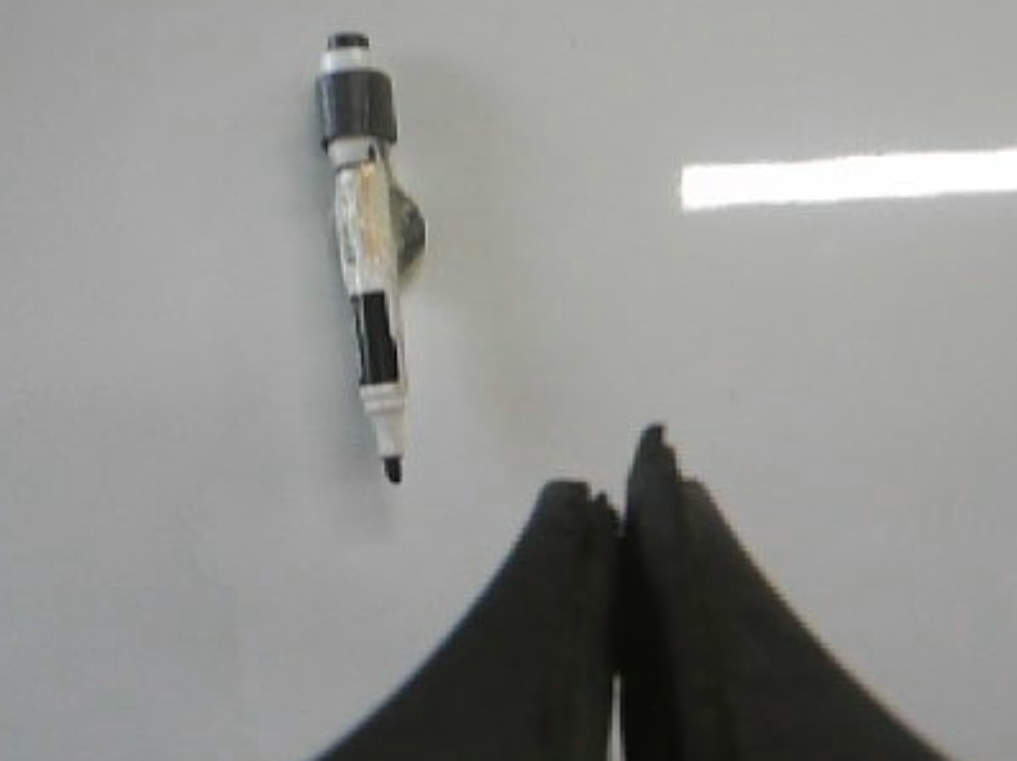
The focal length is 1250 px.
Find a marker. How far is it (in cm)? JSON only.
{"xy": [357, 96], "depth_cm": 38.7}
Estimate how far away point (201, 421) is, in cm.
41.3
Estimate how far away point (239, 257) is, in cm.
41.2
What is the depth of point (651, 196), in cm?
41.5
